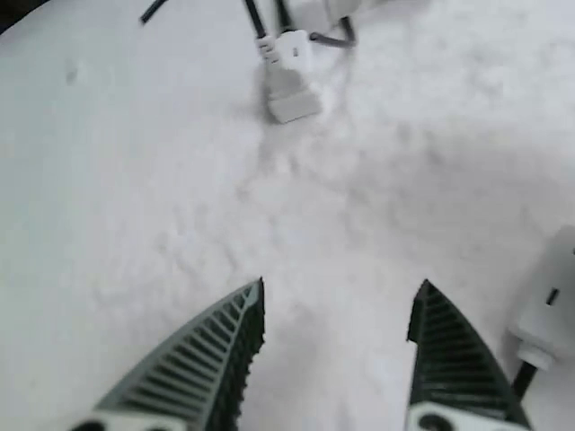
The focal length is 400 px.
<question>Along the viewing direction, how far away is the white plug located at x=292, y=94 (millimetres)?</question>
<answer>227 millimetres</answer>
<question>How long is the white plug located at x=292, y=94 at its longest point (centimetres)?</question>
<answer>5.3 centimetres</answer>
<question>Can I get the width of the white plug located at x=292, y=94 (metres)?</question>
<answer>0.025 metres</answer>
